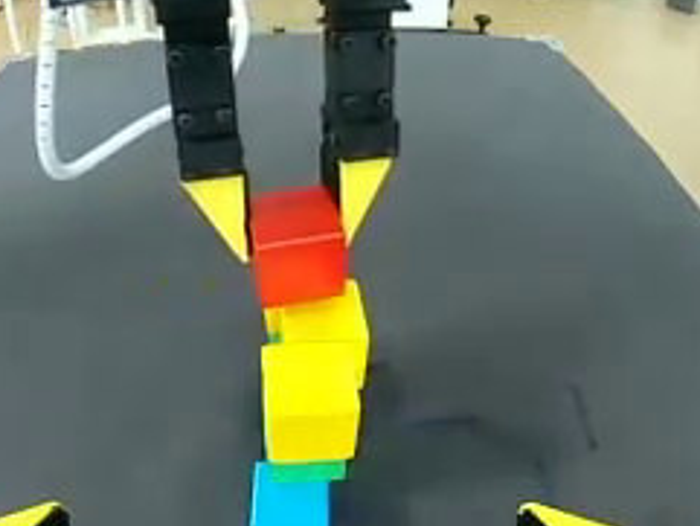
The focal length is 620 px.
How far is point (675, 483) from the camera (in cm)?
25.8
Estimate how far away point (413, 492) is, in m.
0.265
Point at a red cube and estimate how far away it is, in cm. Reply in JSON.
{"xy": [300, 248], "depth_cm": 20.5}
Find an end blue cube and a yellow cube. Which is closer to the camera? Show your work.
End blue cube: at (286, 510), depth ≈ 22.9 cm
Yellow cube: at (312, 399), depth ≈ 19.4 cm
Comparison: 19.4 < 22.9
Closer to the camera: yellow cube
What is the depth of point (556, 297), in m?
0.356
